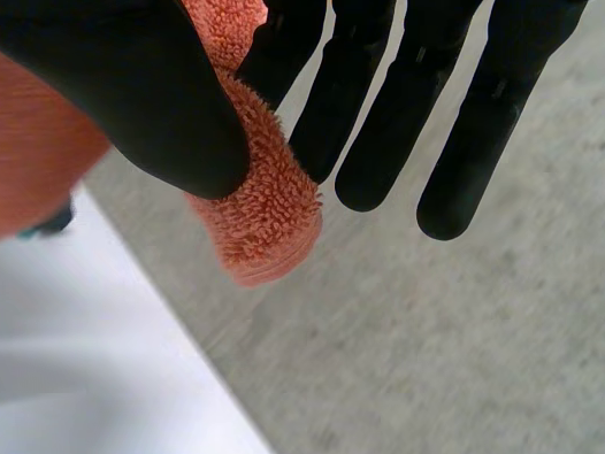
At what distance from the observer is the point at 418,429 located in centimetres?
55.8

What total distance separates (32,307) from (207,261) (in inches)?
10.47

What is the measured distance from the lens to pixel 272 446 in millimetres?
618

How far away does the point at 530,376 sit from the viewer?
0.525 meters

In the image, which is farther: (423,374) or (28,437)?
(423,374)

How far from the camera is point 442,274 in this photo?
22.73 inches

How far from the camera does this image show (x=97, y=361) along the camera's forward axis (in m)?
0.489

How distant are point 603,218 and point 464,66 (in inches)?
10.35

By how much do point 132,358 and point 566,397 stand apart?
1.654 ft

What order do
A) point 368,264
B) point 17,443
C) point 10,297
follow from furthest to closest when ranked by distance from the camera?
1. point 368,264
2. point 10,297
3. point 17,443

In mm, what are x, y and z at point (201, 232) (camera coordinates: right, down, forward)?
(-159, 9, 716)

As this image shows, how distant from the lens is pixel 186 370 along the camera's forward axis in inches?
24.09

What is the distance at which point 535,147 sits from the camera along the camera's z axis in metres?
0.561

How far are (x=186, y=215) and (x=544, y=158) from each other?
0.521 meters

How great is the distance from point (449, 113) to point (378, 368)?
351 millimetres

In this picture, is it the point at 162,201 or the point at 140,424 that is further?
the point at 162,201

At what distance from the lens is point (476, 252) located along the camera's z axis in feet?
1.858

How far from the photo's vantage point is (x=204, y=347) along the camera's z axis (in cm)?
68.2

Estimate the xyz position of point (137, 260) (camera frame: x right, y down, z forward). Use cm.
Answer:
(-27.3, 5.5, 75.0)

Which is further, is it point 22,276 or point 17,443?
point 22,276

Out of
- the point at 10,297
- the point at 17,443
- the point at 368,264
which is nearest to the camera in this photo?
the point at 17,443

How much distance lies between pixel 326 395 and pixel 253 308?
0.159 meters

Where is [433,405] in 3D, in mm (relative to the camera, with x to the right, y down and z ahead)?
(161, 219, 557)
